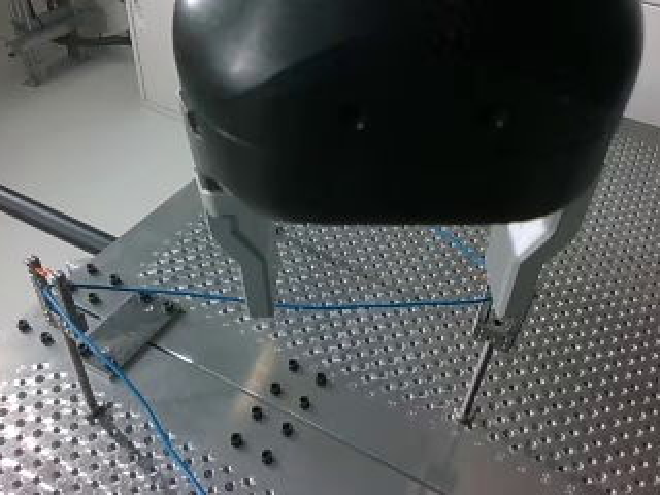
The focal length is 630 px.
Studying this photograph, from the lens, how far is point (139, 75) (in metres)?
2.104

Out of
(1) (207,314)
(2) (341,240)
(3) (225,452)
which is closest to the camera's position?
(3) (225,452)

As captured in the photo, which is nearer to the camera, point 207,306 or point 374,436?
point 374,436

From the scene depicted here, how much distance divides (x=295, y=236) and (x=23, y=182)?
140.3 centimetres

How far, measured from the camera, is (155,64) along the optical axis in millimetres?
2028

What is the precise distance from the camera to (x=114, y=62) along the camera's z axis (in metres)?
2.361

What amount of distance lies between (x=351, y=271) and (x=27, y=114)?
5.869 feet

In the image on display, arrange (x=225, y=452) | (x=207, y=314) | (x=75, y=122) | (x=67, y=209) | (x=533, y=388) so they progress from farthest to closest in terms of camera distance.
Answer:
1. (x=75, y=122)
2. (x=67, y=209)
3. (x=207, y=314)
4. (x=533, y=388)
5. (x=225, y=452)

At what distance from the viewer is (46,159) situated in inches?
75.09

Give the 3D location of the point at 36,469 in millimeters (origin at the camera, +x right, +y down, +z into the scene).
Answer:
(-229, 173, 488)

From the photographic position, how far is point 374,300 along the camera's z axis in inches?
25.60

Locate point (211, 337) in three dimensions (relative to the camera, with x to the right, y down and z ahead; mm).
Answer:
(-114, 86, 599)

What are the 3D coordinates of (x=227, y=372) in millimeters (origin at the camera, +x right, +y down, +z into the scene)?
(-93, 114, 570)

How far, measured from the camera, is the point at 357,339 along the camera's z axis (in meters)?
0.611

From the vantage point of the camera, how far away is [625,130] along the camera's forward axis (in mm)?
935

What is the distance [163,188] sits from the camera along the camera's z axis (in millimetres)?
1837

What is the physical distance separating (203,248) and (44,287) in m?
0.270

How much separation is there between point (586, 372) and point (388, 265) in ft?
0.747

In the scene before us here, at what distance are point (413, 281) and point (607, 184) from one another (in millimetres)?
338

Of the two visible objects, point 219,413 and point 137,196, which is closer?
point 219,413

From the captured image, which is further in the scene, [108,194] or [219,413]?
[108,194]

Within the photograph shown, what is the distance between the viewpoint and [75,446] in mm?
506

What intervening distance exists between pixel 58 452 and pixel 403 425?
0.929 feet
